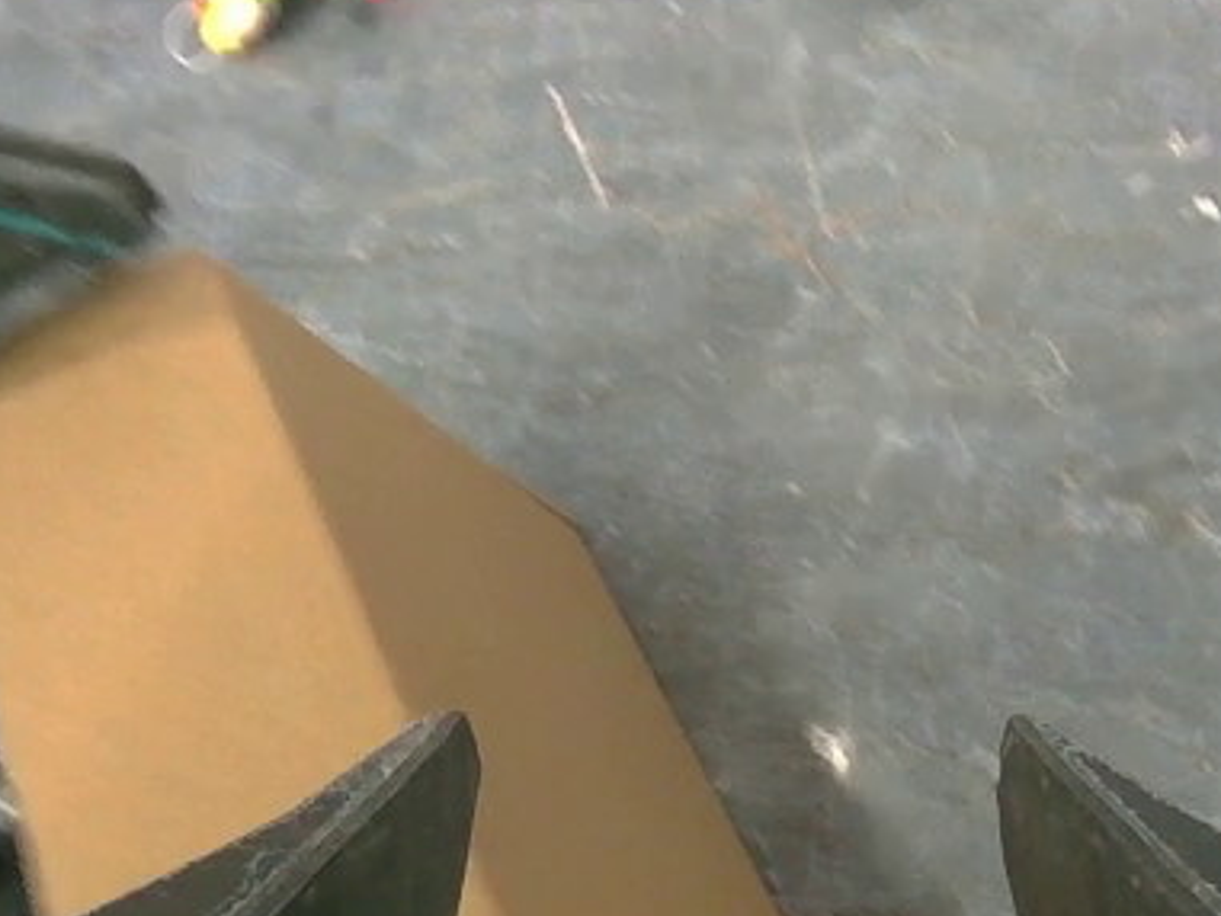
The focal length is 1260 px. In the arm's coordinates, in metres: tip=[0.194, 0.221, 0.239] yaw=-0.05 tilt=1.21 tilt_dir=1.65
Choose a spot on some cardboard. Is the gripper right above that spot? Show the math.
Cardboard: at (225, 552)
Where the gripper would land: (1005, 886)
Gap right in the picture ≈ -0.110 m
Gap up in the picture ≈ 0.049 m
Picture right, in the arm's axes = (cos(yaw), sin(yaw)) = (cos(-0.05), sin(-0.05)) = (0.999, -0.050)
Picture up, in the arm's axes = (-sin(yaw), cos(yaw)) = (0.050, 0.999)
Move = gap right × picture right + gap up × picture up = -0.110 × (0.999, -0.050) + 0.049 × (0.050, 0.999) = (-0.107, 0.054) m
New position = tip + move = (0.194, 0.221) + (-0.107, 0.054) = (0.087, 0.275) m
Distance to move = √((-0.107)² + 0.054²) = 0.120 m
Lined up (within 0.02 m)? 0.120 ≥ 0.02, so no
